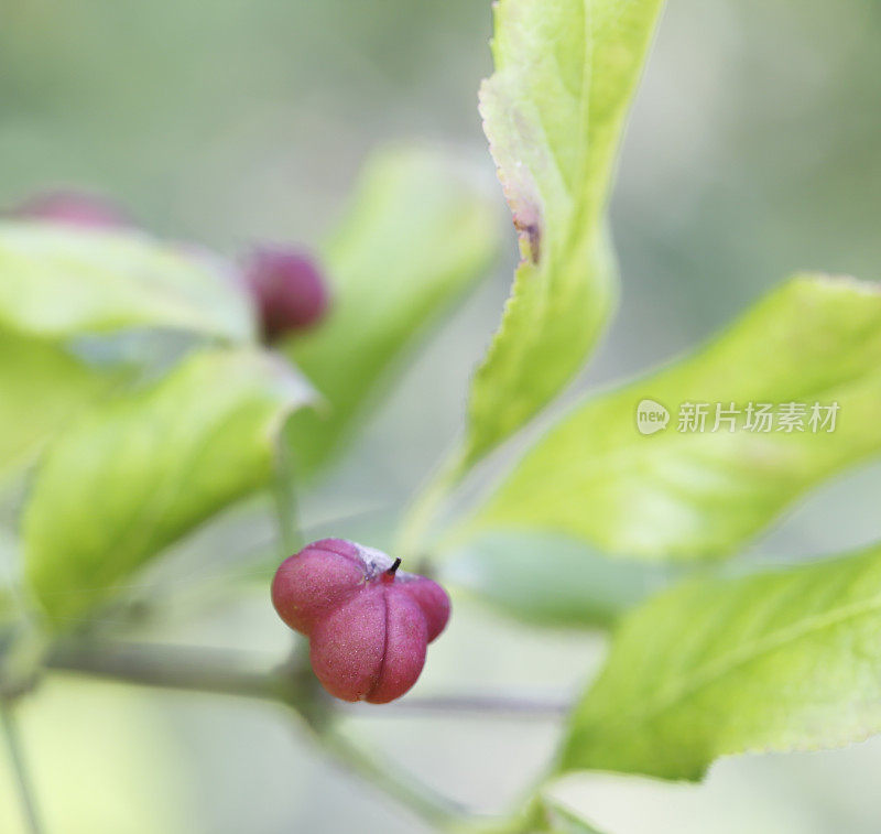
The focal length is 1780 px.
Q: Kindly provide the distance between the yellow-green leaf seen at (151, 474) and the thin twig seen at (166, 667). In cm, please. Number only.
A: 2
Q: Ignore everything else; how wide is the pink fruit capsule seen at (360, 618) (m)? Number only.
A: 0.01
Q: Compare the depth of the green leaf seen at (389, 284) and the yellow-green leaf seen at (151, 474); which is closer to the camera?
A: yellow-green leaf
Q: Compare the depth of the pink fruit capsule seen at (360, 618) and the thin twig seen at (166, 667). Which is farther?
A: thin twig
